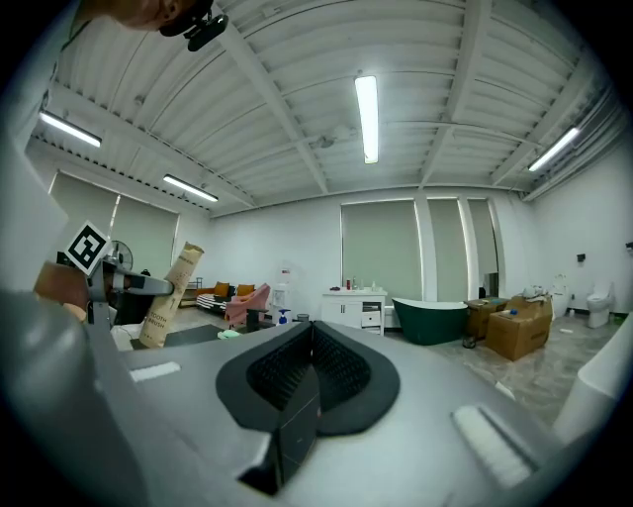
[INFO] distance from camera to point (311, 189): 3.03 m
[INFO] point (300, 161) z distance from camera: 2.26 m
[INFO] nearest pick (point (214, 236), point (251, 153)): point (251, 153)
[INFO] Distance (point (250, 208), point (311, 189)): 1.69 m
